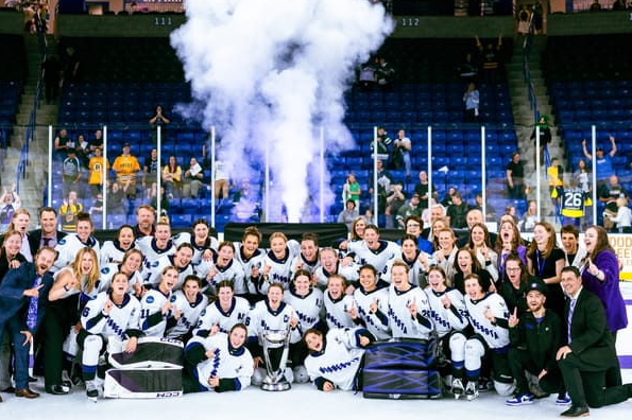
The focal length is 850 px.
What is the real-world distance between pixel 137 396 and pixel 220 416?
0.95m

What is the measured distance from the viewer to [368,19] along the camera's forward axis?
2145 cm

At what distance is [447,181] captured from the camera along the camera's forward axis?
1409cm

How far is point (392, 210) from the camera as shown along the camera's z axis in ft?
45.7

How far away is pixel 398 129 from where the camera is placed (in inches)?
574

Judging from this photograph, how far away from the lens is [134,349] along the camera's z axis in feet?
22.0

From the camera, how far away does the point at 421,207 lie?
13.8 metres

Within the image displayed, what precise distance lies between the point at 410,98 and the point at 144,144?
8.71 m

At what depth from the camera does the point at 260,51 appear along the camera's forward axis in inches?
746

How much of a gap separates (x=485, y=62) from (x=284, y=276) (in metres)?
14.8

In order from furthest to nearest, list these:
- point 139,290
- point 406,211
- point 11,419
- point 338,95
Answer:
point 338,95, point 406,211, point 139,290, point 11,419

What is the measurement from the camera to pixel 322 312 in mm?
7569

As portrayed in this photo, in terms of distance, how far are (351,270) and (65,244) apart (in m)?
2.62

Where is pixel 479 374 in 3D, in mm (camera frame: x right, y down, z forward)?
(1309, 1323, 6844)

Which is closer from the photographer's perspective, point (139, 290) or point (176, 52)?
point (139, 290)

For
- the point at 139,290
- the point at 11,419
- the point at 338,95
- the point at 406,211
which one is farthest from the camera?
the point at 338,95

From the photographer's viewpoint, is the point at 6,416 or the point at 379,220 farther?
the point at 379,220

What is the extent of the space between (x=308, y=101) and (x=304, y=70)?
0.84 metres

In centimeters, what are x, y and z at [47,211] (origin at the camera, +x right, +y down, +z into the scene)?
(-233, 1, 730)

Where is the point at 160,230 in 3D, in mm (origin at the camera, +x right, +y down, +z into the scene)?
(-1479, 198, 8043)

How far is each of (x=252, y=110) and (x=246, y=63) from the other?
1763 mm

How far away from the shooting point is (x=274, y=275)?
8.10 meters

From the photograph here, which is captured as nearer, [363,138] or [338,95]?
[363,138]
